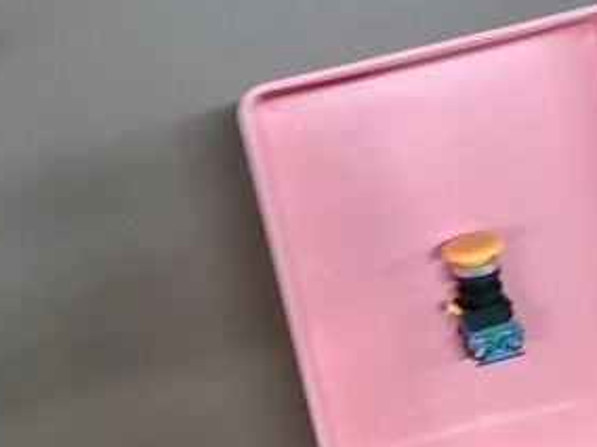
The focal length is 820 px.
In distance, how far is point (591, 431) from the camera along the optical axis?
57.8 cm

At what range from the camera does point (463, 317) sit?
0.531m

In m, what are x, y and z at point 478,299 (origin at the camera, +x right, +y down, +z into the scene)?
(0.113, 0.048, 0.527)

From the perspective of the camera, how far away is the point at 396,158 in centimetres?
53.0

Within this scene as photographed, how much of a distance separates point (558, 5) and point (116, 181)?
0.300 meters

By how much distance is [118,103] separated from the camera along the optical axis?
1.677 feet

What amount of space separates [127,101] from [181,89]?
1.41 inches

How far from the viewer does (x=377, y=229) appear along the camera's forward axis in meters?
0.539

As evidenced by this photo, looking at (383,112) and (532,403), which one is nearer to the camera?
(383,112)

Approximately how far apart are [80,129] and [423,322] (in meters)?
0.260

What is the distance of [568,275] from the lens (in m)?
0.554

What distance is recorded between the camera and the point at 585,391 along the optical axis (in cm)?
57.2

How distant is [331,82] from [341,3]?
50 mm

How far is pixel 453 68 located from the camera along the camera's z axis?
52.0cm

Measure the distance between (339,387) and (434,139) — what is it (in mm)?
179

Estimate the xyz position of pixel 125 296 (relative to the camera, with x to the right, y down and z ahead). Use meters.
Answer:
(-0.116, 0.049, 0.537)

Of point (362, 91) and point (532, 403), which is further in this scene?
point (532, 403)

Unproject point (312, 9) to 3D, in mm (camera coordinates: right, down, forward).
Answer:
(8, -134, 508)

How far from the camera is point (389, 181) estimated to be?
0.533 m

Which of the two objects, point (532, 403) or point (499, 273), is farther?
point (532, 403)
